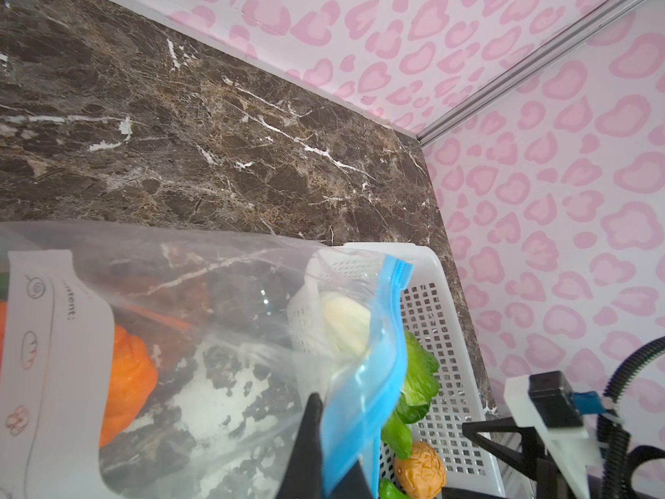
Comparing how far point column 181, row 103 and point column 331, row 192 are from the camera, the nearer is point column 181, row 103.
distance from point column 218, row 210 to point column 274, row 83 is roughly 0.252 m
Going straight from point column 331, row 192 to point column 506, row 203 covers 0.485 m.
